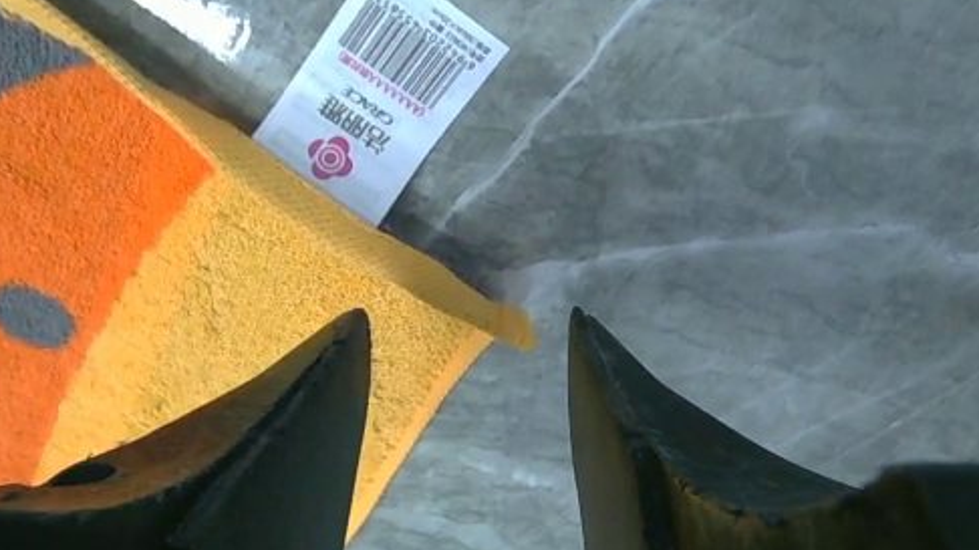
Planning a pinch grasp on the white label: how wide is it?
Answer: roughly 1.2 inches
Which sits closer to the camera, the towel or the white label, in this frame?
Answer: the white label
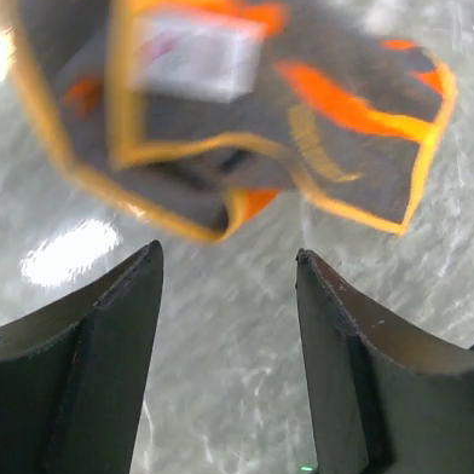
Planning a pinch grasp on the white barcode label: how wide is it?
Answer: roughly 1.4 inches
